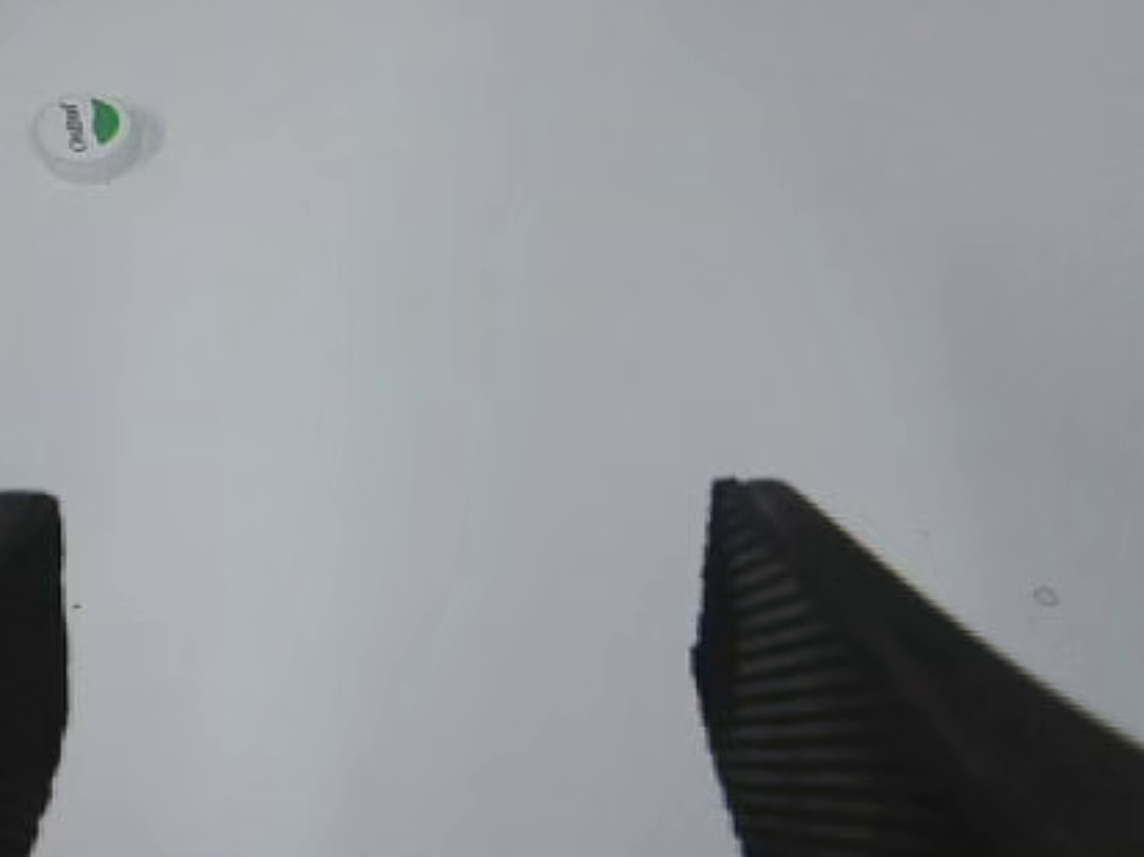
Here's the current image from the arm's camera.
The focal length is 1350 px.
(1) Swinging the camera left or right would put the white cap located at (87, 136) closer to the centre of view. Which is it?
Solution: left
(2) Is the right half of the image free of the white cap located at (87, 136)?
Solution: yes
